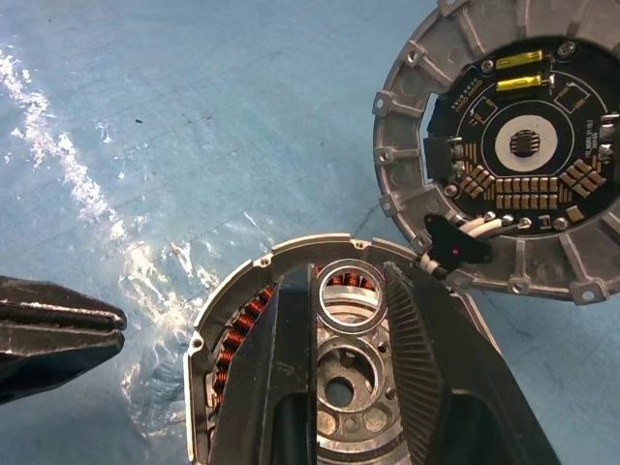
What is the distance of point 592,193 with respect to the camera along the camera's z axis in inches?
4.17

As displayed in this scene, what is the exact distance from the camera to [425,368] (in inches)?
2.63

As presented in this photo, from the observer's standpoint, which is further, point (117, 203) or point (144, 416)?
point (117, 203)

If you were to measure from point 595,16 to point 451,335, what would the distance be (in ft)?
0.285

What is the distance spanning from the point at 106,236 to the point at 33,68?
161 mm

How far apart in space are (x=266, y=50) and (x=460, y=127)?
204mm

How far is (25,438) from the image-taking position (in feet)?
0.421

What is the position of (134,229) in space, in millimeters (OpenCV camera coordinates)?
(-81, -2, 181)

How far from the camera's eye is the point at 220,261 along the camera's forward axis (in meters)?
0.174

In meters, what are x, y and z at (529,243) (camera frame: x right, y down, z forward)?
(0.068, 0.003, 0.116)

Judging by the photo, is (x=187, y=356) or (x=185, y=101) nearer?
(x=187, y=356)

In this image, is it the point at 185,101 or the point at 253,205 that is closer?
the point at 253,205

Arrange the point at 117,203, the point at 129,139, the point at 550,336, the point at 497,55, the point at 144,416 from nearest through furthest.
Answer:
the point at 497,55
the point at 144,416
the point at 550,336
the point at 117,203
the point at 129,139

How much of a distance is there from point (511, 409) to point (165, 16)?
348mm

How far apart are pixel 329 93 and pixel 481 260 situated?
17.1cm

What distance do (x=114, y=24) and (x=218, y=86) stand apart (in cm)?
11.7

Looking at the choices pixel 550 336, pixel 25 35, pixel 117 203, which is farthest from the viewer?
pixel 25 35

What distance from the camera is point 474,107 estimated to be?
0.118 meters

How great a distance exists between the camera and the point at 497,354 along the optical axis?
0.065 meters

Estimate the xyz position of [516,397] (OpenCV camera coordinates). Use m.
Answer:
(0.032, 0.025, 0.059)

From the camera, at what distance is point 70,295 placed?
3.90 inches

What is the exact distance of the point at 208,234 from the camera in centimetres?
18.2

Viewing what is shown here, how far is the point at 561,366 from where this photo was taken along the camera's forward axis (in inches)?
6.11
